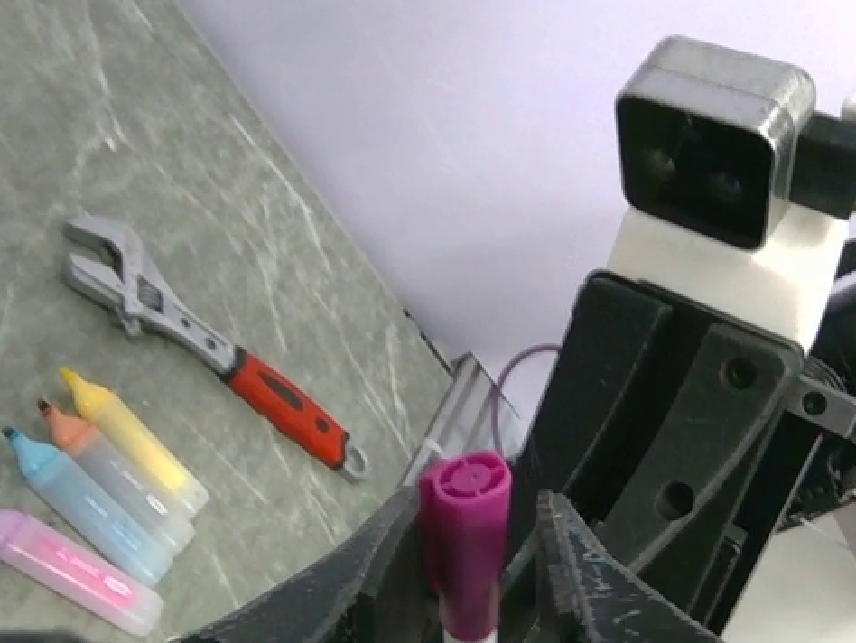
Moving at the same steady speed straight from the camera, which could the gripper reach first, the orange cap at (73, 434) or the magenta pen cap at (466, 484)?
the magenta pen cap
The gripper is over the magenta pen cap at (466, 484) and must go to the orange cap at (73, 434). Which way across the image should it move, left or right?
left
As a shutter curtain closes across the frame starting from the left, which is hidden last, the orange cap at (73, 434) or the magenta pen cap at (466, 484)?
the magenta pen cap
